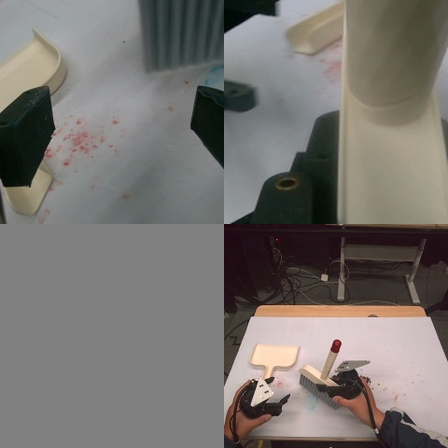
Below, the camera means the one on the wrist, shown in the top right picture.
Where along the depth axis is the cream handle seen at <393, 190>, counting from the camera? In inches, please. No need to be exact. 3 inches
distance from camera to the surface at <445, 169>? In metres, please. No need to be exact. 0.08 metres
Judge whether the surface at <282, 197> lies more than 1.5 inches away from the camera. yes
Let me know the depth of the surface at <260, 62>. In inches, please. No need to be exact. 12 inches
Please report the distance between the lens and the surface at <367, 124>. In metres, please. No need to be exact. 0.09 metres
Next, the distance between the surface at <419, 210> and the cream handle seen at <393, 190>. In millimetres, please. 8 millimetres
